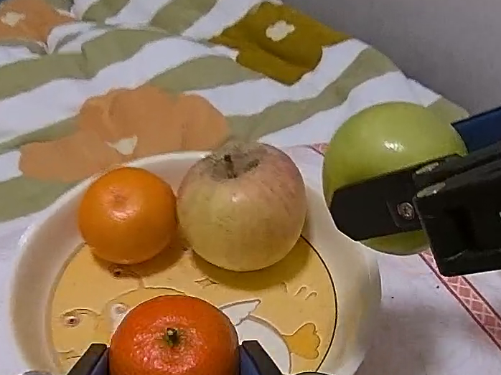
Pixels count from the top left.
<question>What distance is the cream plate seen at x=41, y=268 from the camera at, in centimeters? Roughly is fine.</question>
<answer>31cm</answer>
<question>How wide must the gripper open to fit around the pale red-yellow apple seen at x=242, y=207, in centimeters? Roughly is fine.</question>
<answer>7cm</answer>
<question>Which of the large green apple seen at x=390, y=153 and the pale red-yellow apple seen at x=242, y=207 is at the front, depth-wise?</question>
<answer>the large green apple</answer>
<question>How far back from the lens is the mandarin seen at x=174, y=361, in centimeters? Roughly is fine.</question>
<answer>13cm</answer>
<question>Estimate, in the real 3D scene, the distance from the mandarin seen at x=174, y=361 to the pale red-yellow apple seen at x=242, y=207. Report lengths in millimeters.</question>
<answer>148mm</answer>
